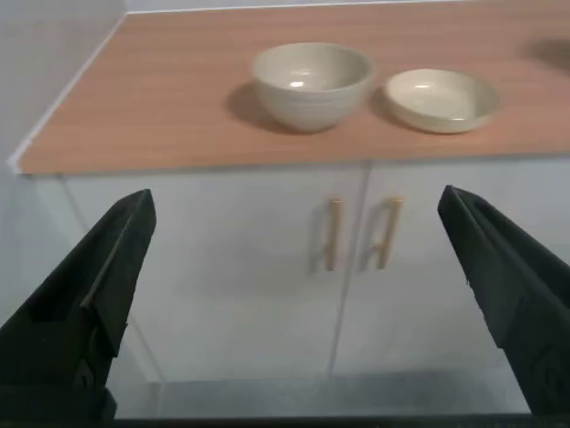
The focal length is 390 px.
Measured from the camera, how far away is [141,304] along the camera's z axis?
0.628m

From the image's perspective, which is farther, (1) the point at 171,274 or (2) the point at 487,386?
(2) the point at 487,386

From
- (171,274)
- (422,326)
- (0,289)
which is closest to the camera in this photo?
(0,289)

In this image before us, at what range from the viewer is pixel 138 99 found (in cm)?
50.9

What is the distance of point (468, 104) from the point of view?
48.3 cm

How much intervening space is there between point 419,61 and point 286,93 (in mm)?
297

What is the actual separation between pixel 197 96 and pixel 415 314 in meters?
0.502

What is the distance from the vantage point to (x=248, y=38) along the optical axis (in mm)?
630

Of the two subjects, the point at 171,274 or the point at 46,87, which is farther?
the point at 171,274

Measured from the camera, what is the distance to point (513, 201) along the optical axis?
496 millimetres

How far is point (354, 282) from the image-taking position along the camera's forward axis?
60.4 cm

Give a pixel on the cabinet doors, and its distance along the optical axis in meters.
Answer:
(368, 285), 0.612 meters

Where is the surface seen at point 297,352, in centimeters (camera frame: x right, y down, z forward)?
(2.4, 27.6, 77.2)

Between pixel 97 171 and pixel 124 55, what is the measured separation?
0.254 meters

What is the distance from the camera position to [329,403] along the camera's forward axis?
33.99 inches

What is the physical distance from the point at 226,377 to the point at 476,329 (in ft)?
1.710

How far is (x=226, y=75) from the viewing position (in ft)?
1.794

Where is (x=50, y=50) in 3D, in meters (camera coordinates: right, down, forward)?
(-0.301, -0.210, 0.486)
